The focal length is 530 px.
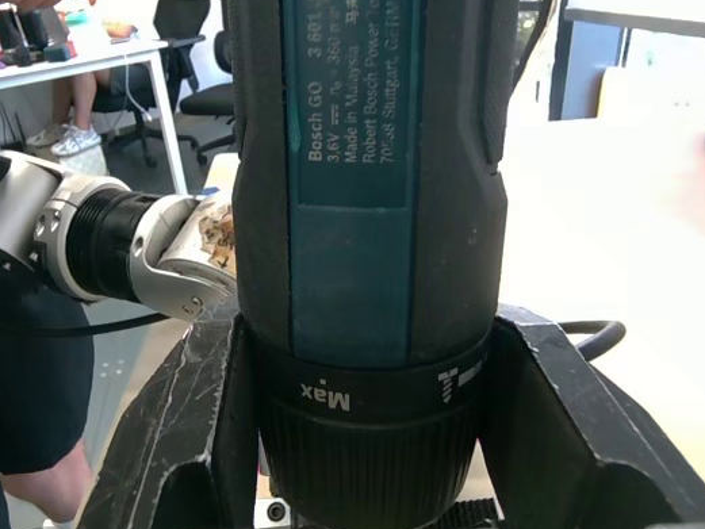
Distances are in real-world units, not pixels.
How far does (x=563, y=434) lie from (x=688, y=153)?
0.61 meters

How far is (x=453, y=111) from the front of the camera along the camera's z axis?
0.199 feet

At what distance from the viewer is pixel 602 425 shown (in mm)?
62

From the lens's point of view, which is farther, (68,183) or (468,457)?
(68,183)

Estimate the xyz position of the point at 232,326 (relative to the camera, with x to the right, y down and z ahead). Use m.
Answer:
(-0.017, 0.009, 0.076)

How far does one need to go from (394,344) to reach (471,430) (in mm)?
28

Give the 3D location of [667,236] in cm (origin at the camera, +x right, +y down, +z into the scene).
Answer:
(23.5, -2.1, 40.4)

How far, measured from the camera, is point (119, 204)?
245mm

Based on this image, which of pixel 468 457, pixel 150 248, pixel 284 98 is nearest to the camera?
pixel 284 98

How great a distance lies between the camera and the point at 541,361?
71 millimetres

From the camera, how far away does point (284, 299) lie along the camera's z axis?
7.0 centimetres

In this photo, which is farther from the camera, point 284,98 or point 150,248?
point 150,248

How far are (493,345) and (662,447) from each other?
29 mm

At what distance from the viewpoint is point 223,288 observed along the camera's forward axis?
0.22 meters

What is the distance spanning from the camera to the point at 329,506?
8.6 centimetres

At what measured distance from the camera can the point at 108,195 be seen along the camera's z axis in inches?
9.87

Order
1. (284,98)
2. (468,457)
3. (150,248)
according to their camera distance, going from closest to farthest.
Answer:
1. (284,98)
2. (468,457)
3. (150,248)

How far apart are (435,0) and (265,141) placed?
25mm

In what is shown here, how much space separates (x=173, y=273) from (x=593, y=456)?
195 mm

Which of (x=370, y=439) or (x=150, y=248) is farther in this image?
(x=150, y=248)

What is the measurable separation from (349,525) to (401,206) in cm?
5.6

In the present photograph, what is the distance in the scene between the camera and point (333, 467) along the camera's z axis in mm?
80

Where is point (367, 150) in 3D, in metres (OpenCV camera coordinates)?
(0.002, -0.013, 0.061)
